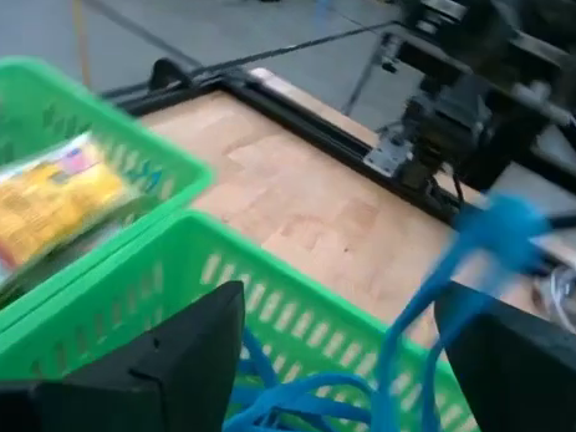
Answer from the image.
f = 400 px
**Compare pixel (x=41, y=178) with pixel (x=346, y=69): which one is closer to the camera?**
pixel (x=41, y=178)

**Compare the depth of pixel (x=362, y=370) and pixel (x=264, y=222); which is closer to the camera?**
pixel (x=362, y=370)

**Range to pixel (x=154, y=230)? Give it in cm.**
14.1

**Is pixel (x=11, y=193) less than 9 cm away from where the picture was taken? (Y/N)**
N.

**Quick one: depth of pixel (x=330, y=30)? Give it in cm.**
451.1

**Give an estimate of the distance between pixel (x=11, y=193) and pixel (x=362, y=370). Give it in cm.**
13.4

